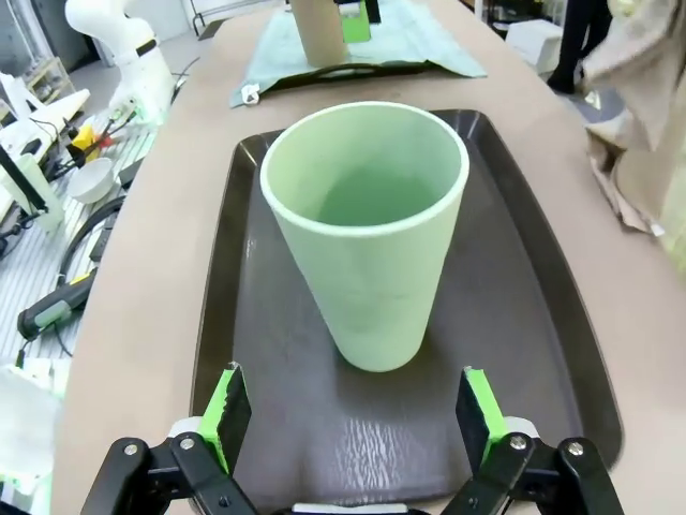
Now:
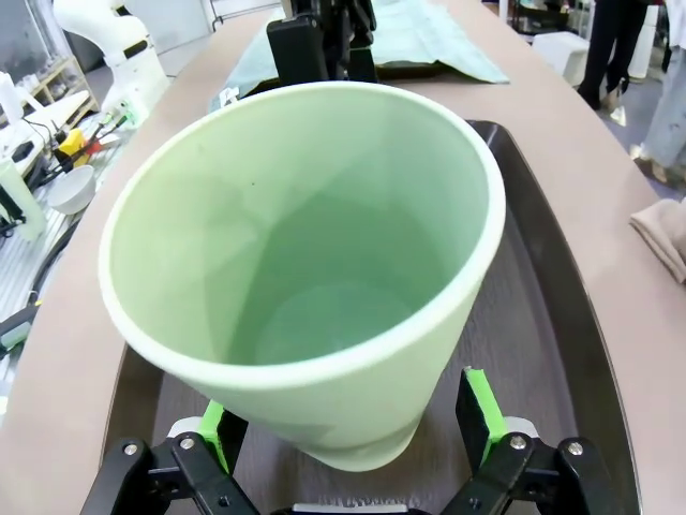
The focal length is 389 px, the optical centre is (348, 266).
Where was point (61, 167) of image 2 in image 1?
[74, 162]
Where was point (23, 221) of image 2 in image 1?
[45, 211]
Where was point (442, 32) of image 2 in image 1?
[428, 33]
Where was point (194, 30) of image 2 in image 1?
[175, 27]
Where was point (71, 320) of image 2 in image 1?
[135, 280]
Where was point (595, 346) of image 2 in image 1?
[559, 263]
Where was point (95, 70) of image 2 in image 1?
[76, 71]
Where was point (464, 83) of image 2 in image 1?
[450, 77]
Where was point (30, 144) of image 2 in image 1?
[38, 141]
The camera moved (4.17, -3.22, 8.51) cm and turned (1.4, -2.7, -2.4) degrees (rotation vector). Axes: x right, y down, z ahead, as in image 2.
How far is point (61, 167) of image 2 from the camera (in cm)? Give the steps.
Same point in image 1: (74, 162)
Lens distortion: too large to triangulate
Depth ~ 67.7 cm
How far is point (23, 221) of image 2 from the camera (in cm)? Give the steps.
Same point in image 1: (45, 211)
Lens distortion: too large to triangulate
Depth ~ 52.4 cm
